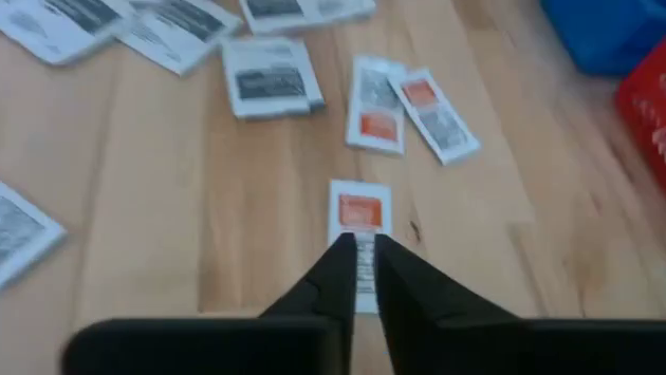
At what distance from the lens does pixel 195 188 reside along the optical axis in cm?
15.8

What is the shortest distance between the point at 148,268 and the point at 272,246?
0.051 meters

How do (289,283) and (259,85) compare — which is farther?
(259,85)

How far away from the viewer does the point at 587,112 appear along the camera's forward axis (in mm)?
235

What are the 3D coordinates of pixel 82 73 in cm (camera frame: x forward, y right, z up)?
(17.3, -12.8, 5.8)

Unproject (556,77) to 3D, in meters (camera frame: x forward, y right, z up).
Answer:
(0.246, 0.161, 0.079)

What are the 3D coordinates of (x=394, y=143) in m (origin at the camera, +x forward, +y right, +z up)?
(0.192, 0.034, 0.025)

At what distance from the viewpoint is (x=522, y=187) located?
0.196m

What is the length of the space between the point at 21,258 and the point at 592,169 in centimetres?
29.7

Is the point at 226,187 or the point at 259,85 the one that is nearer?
the point at 226,187

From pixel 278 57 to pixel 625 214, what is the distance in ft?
0.738

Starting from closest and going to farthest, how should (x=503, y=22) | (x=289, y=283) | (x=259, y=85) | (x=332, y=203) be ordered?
(x=289, y=283), (x=332, y=203), (x=259, y=85), (x=503, y=22)

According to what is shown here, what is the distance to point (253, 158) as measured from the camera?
0.171 m

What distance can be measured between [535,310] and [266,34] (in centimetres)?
21.1

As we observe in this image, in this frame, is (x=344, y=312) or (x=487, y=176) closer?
(x=344, y=312)

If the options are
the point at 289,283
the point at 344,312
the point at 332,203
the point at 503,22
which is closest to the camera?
the point at 344,312

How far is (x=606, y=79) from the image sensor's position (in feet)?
0.838

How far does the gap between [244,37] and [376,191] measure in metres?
0.122

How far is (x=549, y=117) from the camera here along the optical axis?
22.6 centimetres

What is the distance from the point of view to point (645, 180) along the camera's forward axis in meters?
0.217

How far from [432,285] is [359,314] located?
3.38 inches

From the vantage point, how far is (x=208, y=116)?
0.176 metres

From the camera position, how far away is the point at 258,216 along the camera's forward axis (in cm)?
15.9
